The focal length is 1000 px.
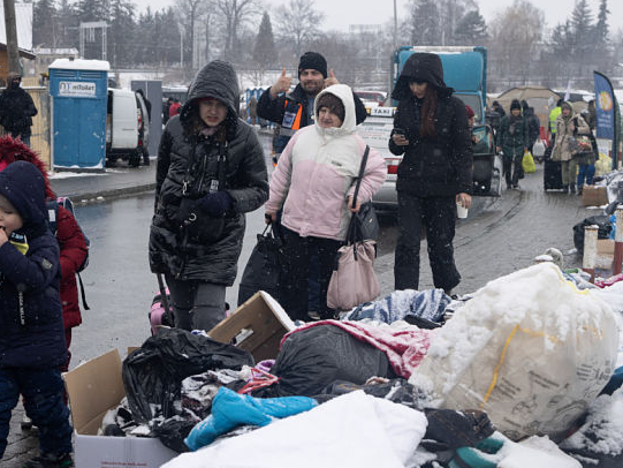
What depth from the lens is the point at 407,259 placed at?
23.8 ft

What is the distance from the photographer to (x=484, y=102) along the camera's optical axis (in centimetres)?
2034

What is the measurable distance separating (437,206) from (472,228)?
7.57 m

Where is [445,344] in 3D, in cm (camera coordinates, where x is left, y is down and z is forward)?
(-54, 45, 410)

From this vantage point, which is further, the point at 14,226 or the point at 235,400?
the point at 14,226

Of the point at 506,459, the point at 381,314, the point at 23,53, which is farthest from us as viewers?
the point at 23,53

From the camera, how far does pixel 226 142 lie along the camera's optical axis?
5507 millimetres

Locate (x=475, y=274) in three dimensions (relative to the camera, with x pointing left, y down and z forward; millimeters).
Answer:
(-1662, 421, 10391)

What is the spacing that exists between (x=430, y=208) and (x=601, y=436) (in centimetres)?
356

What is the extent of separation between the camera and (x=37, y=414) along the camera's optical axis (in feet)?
14.8

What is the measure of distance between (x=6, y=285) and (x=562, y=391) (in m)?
2.40

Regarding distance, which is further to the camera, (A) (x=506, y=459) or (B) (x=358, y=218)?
(B) (x=358, y=218)

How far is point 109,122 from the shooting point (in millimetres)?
23526

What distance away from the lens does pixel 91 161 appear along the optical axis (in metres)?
21.7

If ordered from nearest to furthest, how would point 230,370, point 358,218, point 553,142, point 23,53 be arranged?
point 230,370, point 358,218, point 553,142, point 23,53

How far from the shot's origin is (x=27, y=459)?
4.83 metres

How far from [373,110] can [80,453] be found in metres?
12.0

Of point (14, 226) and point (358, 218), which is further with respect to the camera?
point (358, 218)

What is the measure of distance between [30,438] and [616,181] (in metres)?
11.9

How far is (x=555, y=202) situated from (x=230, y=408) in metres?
16.2

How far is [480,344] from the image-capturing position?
12.9ft

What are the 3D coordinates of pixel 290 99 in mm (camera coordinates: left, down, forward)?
(173, -1089, 8235)

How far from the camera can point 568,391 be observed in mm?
3828
